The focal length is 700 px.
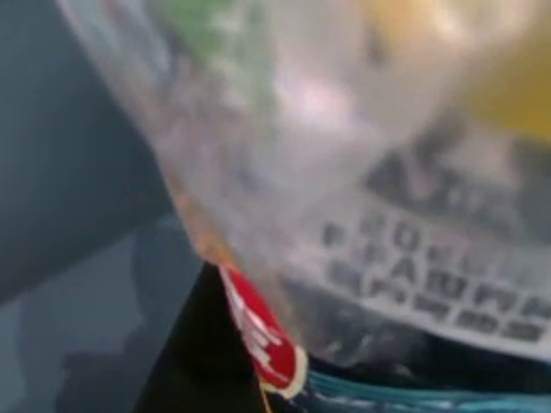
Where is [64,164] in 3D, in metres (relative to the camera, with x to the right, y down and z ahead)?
(-0.082, -0.016, 0.280)

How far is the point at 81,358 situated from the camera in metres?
0.24

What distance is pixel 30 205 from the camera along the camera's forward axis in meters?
0.27

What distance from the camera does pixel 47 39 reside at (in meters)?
0.32

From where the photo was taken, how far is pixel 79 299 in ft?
0.82

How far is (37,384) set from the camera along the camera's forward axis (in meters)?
0.23

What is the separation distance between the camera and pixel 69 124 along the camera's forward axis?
11.49 inches

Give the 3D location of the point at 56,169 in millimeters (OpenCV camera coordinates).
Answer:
(-84, -15, 279)

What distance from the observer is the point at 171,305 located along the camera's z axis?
9.82 inches

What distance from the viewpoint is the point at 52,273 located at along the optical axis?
254mm

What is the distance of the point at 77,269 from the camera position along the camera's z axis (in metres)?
0.26

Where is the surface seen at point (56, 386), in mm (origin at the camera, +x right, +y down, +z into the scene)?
(-71, 59, 232)
